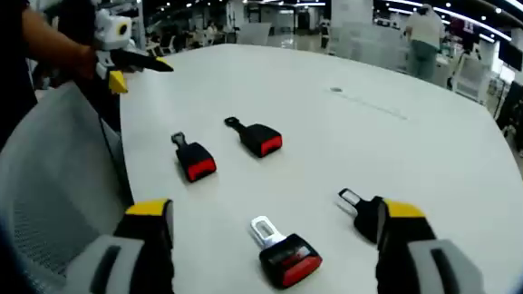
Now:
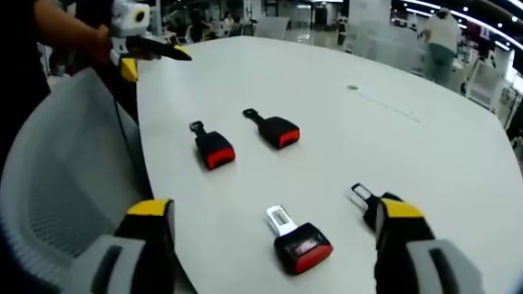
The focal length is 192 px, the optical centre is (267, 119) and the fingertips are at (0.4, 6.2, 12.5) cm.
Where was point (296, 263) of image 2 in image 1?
[284, 276]
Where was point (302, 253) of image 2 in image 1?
[289, 266]
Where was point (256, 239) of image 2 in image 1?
[241, 252]
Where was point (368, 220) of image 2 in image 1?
[358, 226]
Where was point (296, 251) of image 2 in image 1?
[283, 264]
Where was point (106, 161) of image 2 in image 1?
[88, 175]
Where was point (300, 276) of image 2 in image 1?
[288, 290]
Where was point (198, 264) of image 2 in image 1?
[184, 278]
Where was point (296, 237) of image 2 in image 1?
[282, 249]
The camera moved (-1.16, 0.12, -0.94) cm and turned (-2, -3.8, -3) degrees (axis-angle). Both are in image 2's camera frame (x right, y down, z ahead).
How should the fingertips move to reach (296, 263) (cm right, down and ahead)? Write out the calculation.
Same point in image 1: (284, 276)
Lens distortion: too large to triangulate
Estimated depth ≈ 13.9 cm
Right of the camera ≈ 2.7 cm
Down from the camera ≈ 13.3 cm
From the fingertips = (right, down, depth) − fingertips = (2.7, 13.3, 13.9) − (0.4, 6.2, 12.5) = (2.3, 7.1, 1.4) cm
Would closing now pinch that exact spot? no
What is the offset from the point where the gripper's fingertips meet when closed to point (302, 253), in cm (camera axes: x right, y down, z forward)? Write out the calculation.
Same point in image 1: (289, 266)
Lens distortion: too large to triangulate
Estimated depth ≈ 14.5 cm
Right of the camera ≈ 3.2 cm
Down from the camera ≈ 12.5 cm
From the fingertips = (right, down, depth) − fingertips = (3.2, 12.5, 14.5) − (0.4, 6.2, 12.5) = (2.8, 6.3, 2.0) cm
Would closing now pinch that exact spot? no
